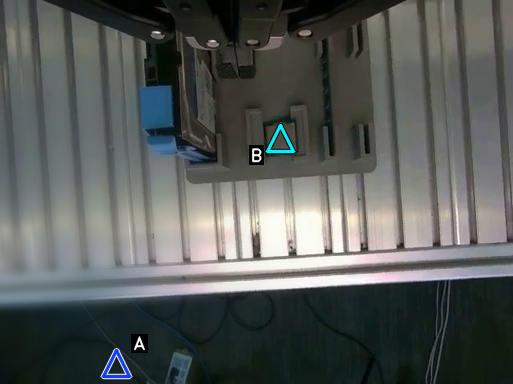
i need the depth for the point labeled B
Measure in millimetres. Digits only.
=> 336
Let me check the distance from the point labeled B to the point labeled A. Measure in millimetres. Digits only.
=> 1300
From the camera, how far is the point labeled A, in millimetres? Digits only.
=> 1231
